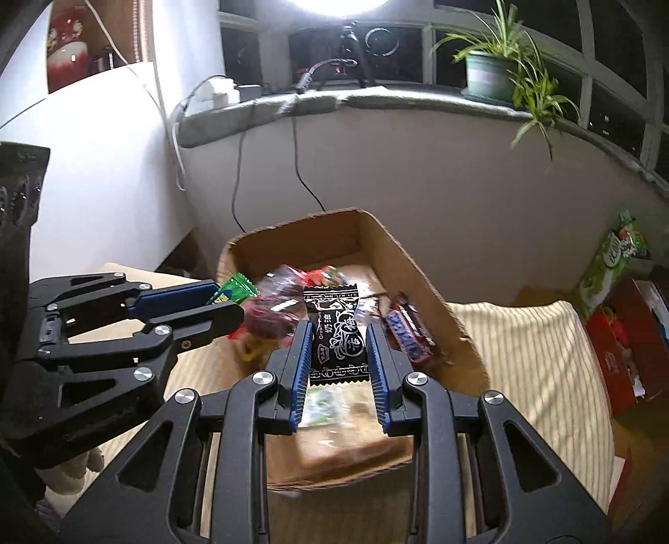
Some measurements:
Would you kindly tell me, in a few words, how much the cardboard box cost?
Can't tell from the photo.

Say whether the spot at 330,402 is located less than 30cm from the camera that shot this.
Yes.

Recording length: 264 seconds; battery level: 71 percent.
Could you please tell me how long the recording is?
The recording is 264 seconds long.

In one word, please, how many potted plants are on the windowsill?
One

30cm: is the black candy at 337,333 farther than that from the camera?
No.

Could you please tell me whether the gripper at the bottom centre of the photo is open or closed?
It is closed around a small black packet.

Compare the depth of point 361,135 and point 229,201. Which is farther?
Point 229,201.

